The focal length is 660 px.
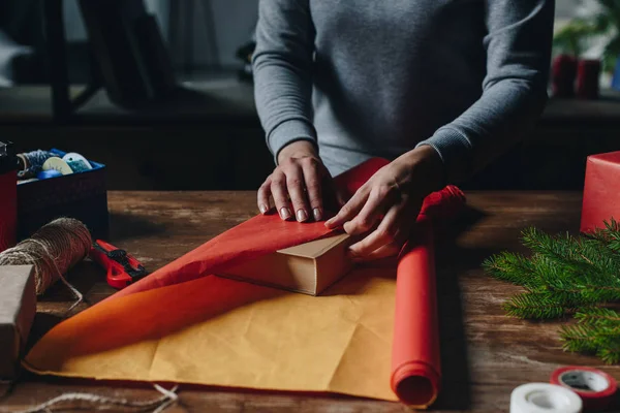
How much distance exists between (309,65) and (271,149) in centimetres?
27

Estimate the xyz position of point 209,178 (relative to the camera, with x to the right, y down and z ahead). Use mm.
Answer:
(-354, -100, 2334)

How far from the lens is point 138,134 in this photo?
7.48 feet

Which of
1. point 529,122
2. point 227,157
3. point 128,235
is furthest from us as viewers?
point 227,157

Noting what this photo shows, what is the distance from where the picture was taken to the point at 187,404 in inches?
23.4

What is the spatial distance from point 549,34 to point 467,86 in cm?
21

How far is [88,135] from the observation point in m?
2.27

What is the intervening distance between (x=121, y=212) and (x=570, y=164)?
67.4 inches

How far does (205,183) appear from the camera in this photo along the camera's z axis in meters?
2.34

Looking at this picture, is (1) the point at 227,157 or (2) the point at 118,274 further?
(1) the point at 227,157

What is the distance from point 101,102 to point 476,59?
5.02 ft

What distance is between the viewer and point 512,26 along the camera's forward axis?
1207mm

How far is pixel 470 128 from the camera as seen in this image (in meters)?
1.12

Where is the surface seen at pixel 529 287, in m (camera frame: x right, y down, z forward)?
(0.27, 0.10, 0.82)

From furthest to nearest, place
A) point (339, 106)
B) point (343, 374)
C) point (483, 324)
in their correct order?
point (339, 106), point (483, 324), point (343, 374)

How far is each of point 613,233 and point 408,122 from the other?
2.00ft

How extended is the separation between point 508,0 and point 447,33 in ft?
0.49

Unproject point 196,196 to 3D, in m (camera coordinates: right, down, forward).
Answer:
(-0.21, -0.02, 1.26)

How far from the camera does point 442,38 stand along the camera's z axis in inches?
52.1

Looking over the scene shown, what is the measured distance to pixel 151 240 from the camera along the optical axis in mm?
1029

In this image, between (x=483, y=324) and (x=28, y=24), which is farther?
(x=28, y=24)

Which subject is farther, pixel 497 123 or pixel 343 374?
pixel 497 123

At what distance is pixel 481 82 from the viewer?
4.64ft
